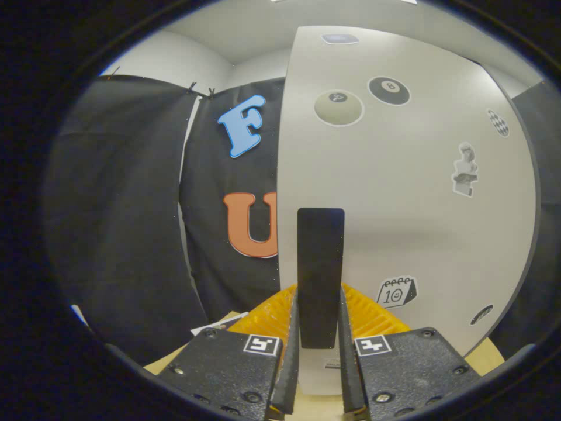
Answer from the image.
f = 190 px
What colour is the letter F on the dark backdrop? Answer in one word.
Blue
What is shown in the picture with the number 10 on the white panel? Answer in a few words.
A desk calendar
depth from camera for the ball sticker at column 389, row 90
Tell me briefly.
The ball sticker at column 389, row 90 sits about 5.7 inches away.
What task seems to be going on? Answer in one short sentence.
A gripper is holding a dark rectangular object in front of a white panel with pictures on it.
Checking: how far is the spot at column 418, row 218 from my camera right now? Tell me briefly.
I'd say 5.7 inches.
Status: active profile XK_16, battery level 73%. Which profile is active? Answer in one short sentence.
The active profile is XK_16.
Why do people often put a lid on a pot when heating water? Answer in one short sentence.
A lid keeps heat in so the water boils faster.
